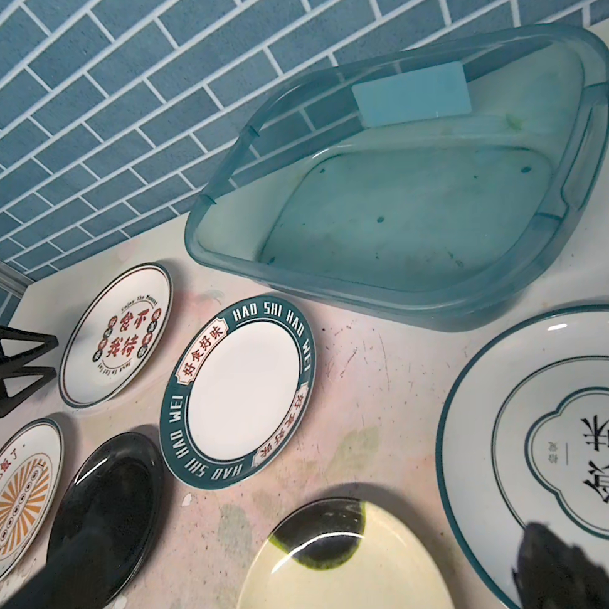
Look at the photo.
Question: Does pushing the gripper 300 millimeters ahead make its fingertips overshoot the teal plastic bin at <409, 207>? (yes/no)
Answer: no

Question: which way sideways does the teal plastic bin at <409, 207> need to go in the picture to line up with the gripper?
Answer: left

